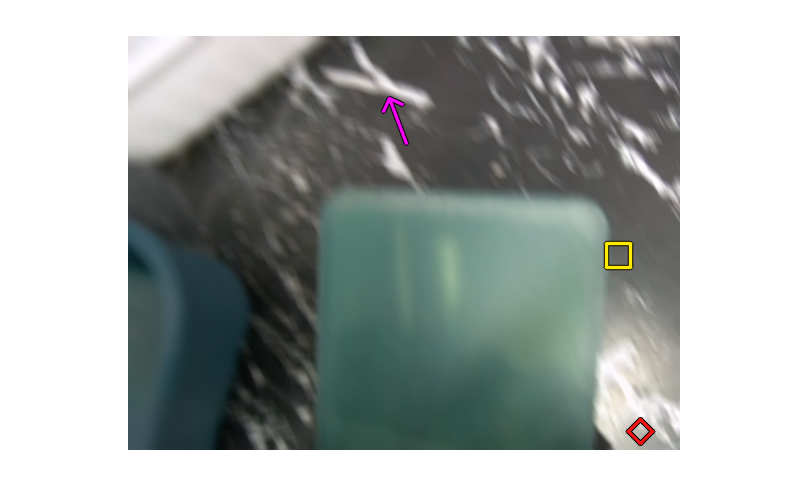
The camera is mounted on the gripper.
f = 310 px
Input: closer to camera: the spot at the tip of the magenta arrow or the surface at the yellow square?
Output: the surface at the yellow square
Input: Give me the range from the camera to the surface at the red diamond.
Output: roughly 16.5 centimetres
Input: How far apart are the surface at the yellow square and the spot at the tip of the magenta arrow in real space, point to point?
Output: roughly 18.6 centimetres
